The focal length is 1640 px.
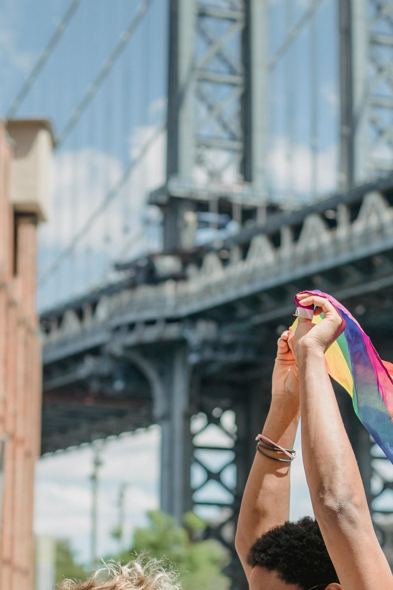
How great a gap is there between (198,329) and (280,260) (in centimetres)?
983

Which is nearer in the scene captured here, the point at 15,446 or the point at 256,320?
the point at 15,446

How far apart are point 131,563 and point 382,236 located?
6376 cm

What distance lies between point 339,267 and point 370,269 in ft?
4.50

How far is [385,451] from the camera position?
3487 mm

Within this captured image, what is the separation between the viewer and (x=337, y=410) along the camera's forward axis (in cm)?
298

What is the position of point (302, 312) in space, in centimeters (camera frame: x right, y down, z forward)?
(22, 4, 345)

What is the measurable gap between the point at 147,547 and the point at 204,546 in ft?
16.5

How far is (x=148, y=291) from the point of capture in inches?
3150

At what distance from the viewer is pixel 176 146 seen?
79.9 meters

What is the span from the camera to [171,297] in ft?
259

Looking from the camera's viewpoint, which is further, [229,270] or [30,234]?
[229,270]

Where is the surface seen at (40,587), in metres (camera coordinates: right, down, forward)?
(-6.94, 13.07, 73.55)

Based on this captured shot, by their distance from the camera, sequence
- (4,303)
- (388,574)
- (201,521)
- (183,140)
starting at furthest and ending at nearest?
(183,140)
(201,521)
(4,303)
(388,574)

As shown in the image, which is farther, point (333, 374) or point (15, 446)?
point (15, 446)

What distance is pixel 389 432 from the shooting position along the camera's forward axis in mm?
3457

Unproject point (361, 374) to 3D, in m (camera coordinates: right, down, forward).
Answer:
(0.36, 0.17, 3.53)

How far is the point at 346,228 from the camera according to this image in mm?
69363

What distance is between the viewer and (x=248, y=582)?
3342 millimetres

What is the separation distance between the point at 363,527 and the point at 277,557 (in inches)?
13.8

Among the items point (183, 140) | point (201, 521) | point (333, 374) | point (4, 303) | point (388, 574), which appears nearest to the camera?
point (388, 574)

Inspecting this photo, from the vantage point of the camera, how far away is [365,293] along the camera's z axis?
239 ft

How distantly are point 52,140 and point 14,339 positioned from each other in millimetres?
8027
